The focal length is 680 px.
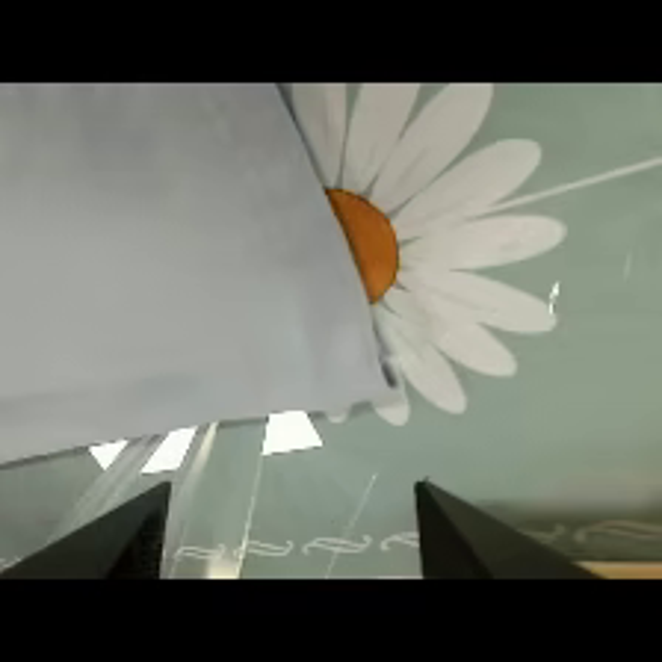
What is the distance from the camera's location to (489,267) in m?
0.183

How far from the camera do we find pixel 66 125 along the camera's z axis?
205mm

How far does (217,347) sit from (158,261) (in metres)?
0.035

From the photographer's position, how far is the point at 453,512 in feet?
0.556

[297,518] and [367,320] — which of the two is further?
[297,518]

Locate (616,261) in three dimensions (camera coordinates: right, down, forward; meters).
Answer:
(0.084, -0.027, 0.173)

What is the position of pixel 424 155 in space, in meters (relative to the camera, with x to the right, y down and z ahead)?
(0.035, -0.055, 0.173)

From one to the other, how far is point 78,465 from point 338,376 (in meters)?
0.133

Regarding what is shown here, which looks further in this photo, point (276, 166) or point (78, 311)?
point (78, 311)

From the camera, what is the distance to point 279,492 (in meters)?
0.264

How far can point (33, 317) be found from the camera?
0.253 meters

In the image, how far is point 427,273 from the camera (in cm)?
19.0

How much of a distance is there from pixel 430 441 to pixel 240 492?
82mm

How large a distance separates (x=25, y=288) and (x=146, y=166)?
7.2cm

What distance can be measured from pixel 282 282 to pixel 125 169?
0.192ft

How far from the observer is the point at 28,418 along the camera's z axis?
0.285 meters

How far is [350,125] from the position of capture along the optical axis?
17.6cm

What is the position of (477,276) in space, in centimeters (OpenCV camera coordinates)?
(5.2, -2.5, 18.6)

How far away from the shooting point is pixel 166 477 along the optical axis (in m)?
0.275

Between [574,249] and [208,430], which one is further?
[208,430]

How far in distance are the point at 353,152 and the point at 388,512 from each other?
134mm
